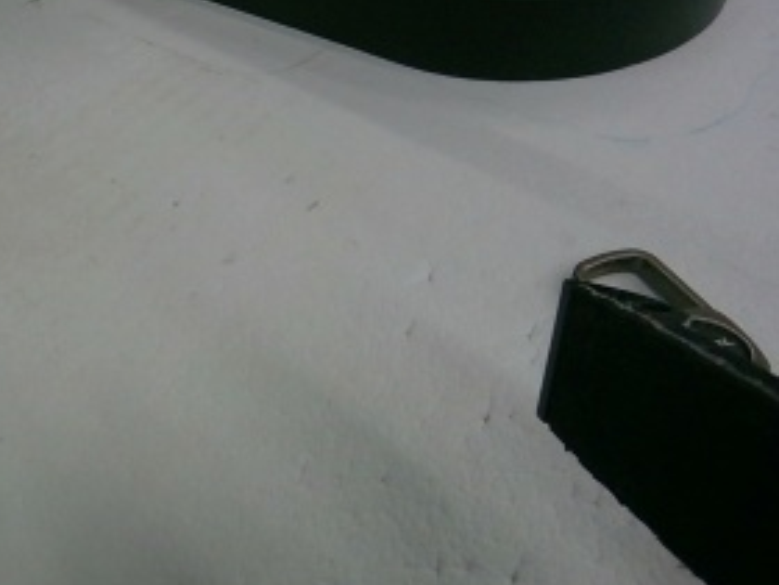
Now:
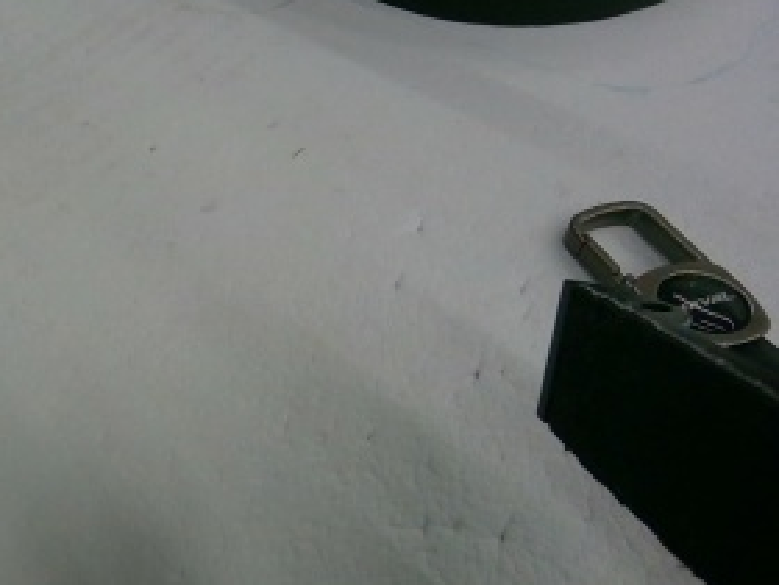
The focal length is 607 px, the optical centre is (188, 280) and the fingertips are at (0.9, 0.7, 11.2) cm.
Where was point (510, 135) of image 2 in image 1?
[515, 186]
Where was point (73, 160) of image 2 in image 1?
[102, 215]
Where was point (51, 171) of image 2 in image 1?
[81, 226]
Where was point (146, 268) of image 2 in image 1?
[170, 318]
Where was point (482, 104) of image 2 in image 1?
[488, 157]
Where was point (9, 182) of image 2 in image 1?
[42, 237]
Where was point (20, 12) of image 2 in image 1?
[52, 76]
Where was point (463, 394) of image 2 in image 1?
[473, 438]
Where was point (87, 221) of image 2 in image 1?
[115, 273]
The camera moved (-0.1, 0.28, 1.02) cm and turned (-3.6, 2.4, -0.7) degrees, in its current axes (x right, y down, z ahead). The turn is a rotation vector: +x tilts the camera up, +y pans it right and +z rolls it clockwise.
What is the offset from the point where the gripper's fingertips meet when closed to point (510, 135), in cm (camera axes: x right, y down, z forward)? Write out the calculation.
Same point in image 1: (515, 186)
Lens distortion: small
Corrected for the turn = (515, 186) rotated by (3.6, -2.4, 0.7) degrees = (488, 153)
Shift in x = 488 - 510 = -22 px
Pixels from centre = 488 - 188 = 300 px
Depth = (focal length * move right - pixels from centre * move ahead) / shift = (607 * (-0.1) - 300 * 1.02) / (-22) = (-60.7 - 306) / (-22) = -366.7 / (-22) = 16.7 cm
Right of the camera = (x - centre x) * depth / focal length = (510 - 188) * 16.7 / 607 = 8.9 cm
Down from the camera = (y - centre y) * depth / focal length = (135 - 280) * 16.7 / 607 = -4.0 cm
Offset = (right, down, depth) - fingertips = (8.9, -4.0, 16.7) - (0.9, 0.7, 11.2) = (8.0, -4.7, 5.5) cm
If I closed now, would that point be between the fingertips? no
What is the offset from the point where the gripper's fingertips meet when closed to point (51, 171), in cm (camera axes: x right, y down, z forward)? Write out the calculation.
Same point in image 1: (81, 226)
Lens distortion: small
Corrected for the turn = (81, 226) rotated by (3.6, -2.4, 0.7) degrees = (55, 185)
Shift in y = 185 - 171 = 14 px
Pixels from centre = 185 - 280 = -95 px
Depth = (focal length * move down - pixels from centre * move ahead) / shift = (607 * 0.28 - (-95) * 1.02) / 14 = (169.96 - (-96.9)) / 14 = 266.86 / 14 = 19.1 cm
Right of the camera = (x - centre x) * depth / focal length = (51 - 188) * 19.1 / 607 = -4.3 cm
Down from the camera = (y - centre y) * depth / focal length = (171 - 280) * 19.1 / 607 = -3.4 cm
Offset = (right, down, depth) - fingertips = (-4.3, -3.4, 19.1) - (0.9, 0.7, 11.2) = (-5.2, -4.1, 7.9) cm
If I closed now, would that point be between the fingertips? no
